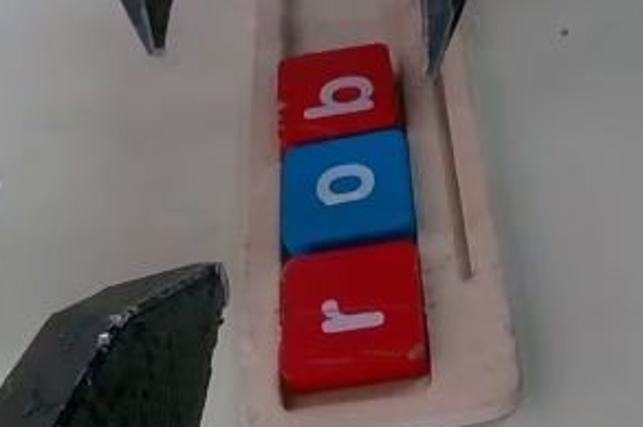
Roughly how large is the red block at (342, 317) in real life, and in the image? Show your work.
Real size ≈ 3.0 cm
Endpoints: (282, 324), (424, 309)
Size in pixels = sqrt((424 - 282)^2 + (324 - 309)^2) = 143 px
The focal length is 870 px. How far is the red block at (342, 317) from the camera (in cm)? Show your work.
Depth = focal length * real size / size in pixels = 870 * 3.0 / 143 = 18.3 cm
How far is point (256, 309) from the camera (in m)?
0.190
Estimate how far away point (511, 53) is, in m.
0.229
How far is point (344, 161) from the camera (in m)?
0.204
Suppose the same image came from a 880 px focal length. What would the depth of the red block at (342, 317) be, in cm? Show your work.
Depth = focal length * real size / size in pixels = 880 * 3.0 / 143 = 18.5 cm
